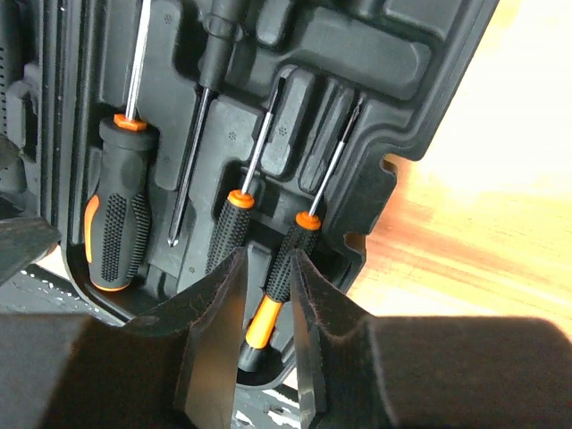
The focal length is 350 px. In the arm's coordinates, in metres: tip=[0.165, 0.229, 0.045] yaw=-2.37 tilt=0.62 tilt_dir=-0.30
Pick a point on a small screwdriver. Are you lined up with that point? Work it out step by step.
Small screwdriver: at (300, 237)
Spot straight below the gripper: (276, 247)
Gap right in the image ≈ 0.012 m
Gap up in the image ≈ 0.007 m
Image right, in the arm's axes = (cos(yaw), sin(yaw)) = (cos(-2.37), sin(-2.37)) = (-0.717, -0.697)
Image up, in the arm's axes = (-sin(yaw), cos(yaw)) = (0.697, -0.717)
Move = gap right × image right + gap up × image up = 0.012 × (-0.717, -0.697) + 0.007 × (0.697, -0.717) = (-0.004, -0.013) m
Target = tip + move = (0.165, 0.229) + (-0.004, -0.013) = (0.161, 0.216) m
Length of the move = √((-0.004)² + (-0.013)²) = 0.014 m
Lined up (within 0.02 m)? 0.014 < 0.02, so yes
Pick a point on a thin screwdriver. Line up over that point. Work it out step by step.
Thin screwdriver: at (223, 21)
Spot straight below the gripper: (276, 247)
Gap right in the image ≈ -0.018 m
Gap up in the image ≈ 0.091 m
Image right, in the arm's axes = (cos(yaw), sin(yaw)) = (cos(-2.37), sin(-2.37)) = (-0.717, -0.697)
Image up, in the arm's axes = (-sin(yaw), cos(yaw)) = (0.697, -0.717)
Move = gap right × image right + gap up × image up = -0.018 × (-0.717, -0.697) + 0.091 × (0.697, -0.717) = (0.076, -0.053) m
Target = tip + move = (0.165, 0.229) + (0.076, -0.053) = (0.241, 0.176) m
Length of the move = √(0.076² + (-0.053)²) = 0.093 m
Lined up before the move (within 0.02 m)? 0.093 ≥ 0.02, so no
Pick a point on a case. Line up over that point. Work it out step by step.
Case: at (399, 54)
Spot straight below the gripper: (276, 247)
Gap right in the image ≈ 0.045 m
Gap up in the image ≈ 0.081 m
Image right, in the arm's axes = (cos(yaw), sin(yaw)) = (cos(-2.37), sin(-2.37)) = (-0.717, -0.697)
Image up, in the arm's axes = (-sin(yaw), cos(yaw)) = (0.697, -0.717)
Move = gap right × image right + gap up × image up = 0.045 × (-0.717, -0.697) + 0.081 × (0.697, -0.717) = (0.024, -0.089) m
Target = tip + move = (0.165, 0.229) + (0.024, -0.089) = (0.189, 0.140) m
Length of the move = √(0.024² + (-0.089)²) = 0.092 m
Lined up before the move (within 0.02 m)? 0.092 ≥ 0.02, so no
